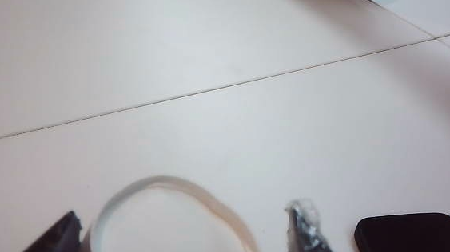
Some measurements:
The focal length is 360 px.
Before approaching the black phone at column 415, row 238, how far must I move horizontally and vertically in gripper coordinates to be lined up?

right by 14.2 cm, down by 14.8 cm

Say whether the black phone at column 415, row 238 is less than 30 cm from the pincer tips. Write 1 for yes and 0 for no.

1

